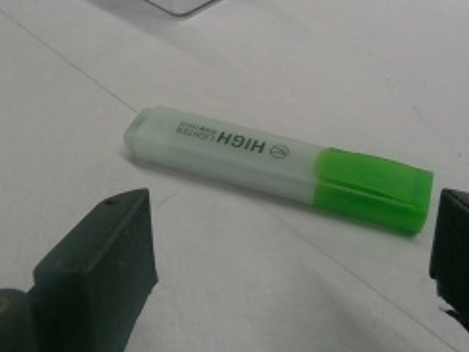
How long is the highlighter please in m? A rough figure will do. It's about 0.12 m long.
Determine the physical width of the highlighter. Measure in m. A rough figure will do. Around 0.02 m across.
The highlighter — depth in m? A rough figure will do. I'd estimate 0.15 m.
